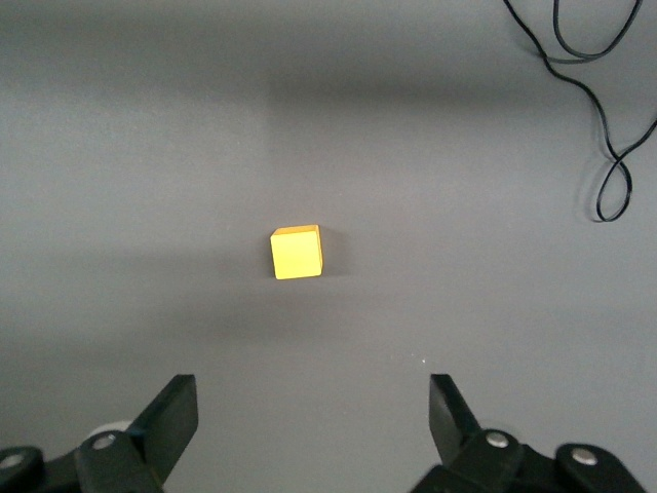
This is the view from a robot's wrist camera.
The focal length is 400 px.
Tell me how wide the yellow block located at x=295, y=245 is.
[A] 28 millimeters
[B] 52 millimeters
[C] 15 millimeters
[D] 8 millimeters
B
